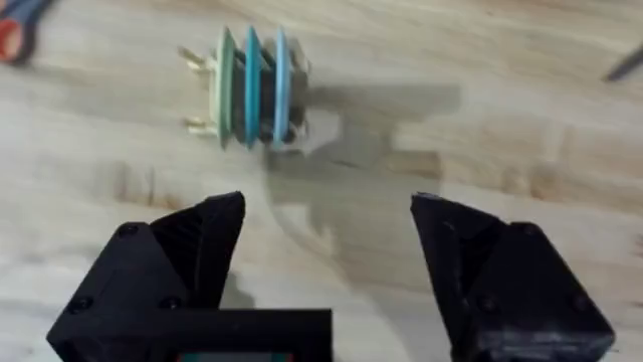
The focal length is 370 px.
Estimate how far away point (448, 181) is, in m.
0.420
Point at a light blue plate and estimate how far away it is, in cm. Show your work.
Location: (253, 119)
Edges: (253, 28), (253, 143)
Span in the image = 143 − 28 = 115 px
Physical span ≈ 9.8 cm
Distance = focal length × physical span / span in the image = 370 × 9.8 / 115 = 31.5 cm
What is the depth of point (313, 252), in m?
0.428
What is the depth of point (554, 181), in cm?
42.0
